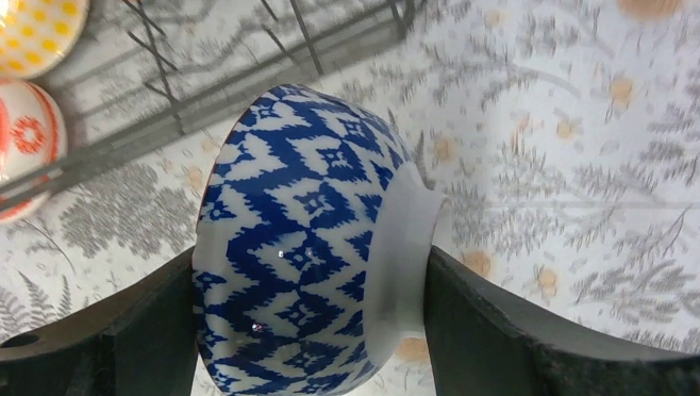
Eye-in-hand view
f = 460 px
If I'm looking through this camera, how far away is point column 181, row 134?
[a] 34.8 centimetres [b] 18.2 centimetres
a
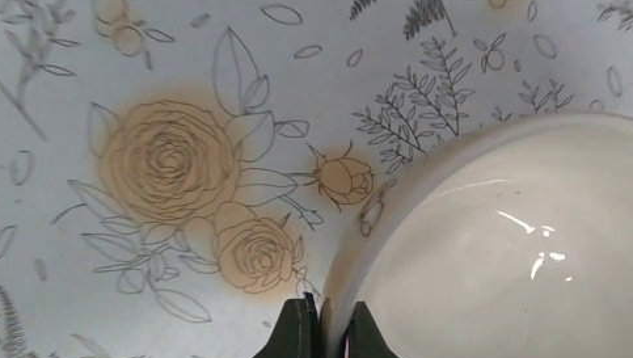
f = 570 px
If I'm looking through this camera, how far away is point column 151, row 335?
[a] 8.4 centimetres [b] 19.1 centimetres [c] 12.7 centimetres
b
